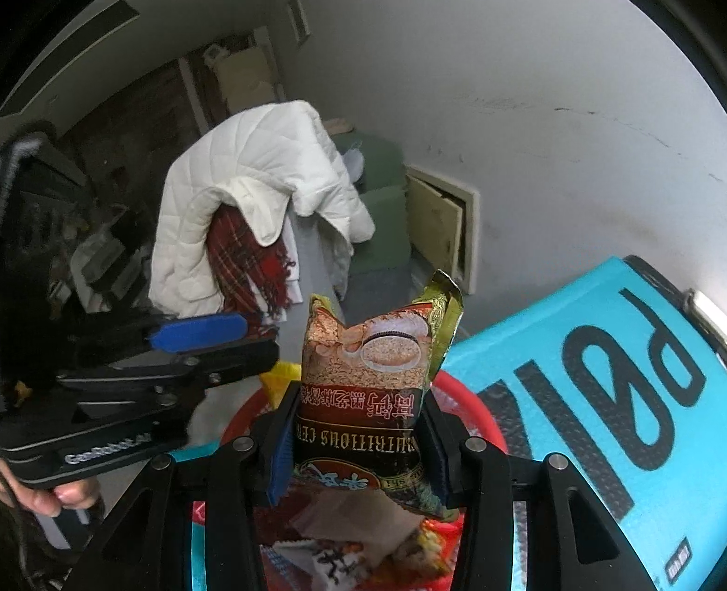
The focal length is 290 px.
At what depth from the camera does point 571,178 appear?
395 millimetres

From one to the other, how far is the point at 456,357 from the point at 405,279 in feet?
3.083

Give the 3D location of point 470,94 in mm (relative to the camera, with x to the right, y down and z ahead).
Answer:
(254, -482, 524)

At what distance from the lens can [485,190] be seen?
2.150ft

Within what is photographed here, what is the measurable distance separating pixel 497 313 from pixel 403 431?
829mm

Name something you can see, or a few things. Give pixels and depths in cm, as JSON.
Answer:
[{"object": "cereal packet", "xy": [370, 377], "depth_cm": 8.4}]

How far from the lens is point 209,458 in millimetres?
68

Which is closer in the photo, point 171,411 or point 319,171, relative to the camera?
point 171,411

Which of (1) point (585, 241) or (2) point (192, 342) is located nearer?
(2) point (192, 342)

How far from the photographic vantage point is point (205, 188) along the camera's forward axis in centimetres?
48.8

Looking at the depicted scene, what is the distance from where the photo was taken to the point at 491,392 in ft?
0.675

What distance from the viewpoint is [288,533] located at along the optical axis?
109mm

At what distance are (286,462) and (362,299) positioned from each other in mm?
1037

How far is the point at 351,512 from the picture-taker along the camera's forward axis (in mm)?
104

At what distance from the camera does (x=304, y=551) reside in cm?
10.2

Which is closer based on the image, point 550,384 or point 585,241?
point 550,384

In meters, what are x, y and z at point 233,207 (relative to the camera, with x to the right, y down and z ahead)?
(-0.275, -0.192, 0.548)

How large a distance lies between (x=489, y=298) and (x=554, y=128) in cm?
55.3
